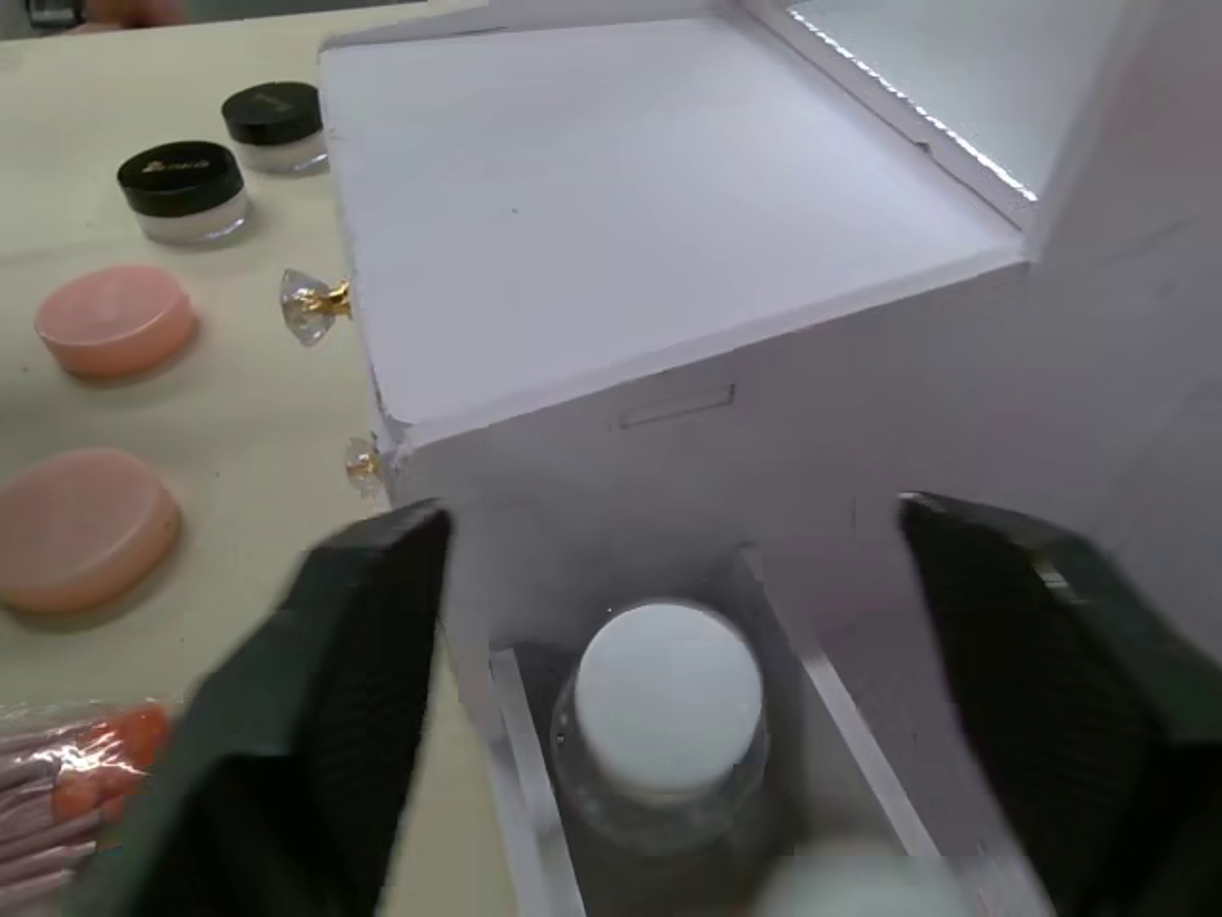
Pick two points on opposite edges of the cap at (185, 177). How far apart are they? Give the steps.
Physical size ≈ 5.1 cm
Edges: (126, 197), (234, 161)
Size in pixels = √((234 - 126)² + (197 - 161)²) = 114 px
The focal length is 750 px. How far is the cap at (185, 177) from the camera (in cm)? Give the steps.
Depth = focal length · physical size / size in pixels = 750 · 5.1 / 114 = 33.6 cm
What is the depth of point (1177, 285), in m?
0.133
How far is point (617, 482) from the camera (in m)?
0.125
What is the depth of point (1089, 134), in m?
0.108
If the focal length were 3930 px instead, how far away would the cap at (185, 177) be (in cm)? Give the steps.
Depth = focal length · physical size / size in pixels = 3930 · 5.1 / 114 = 175.8 cm
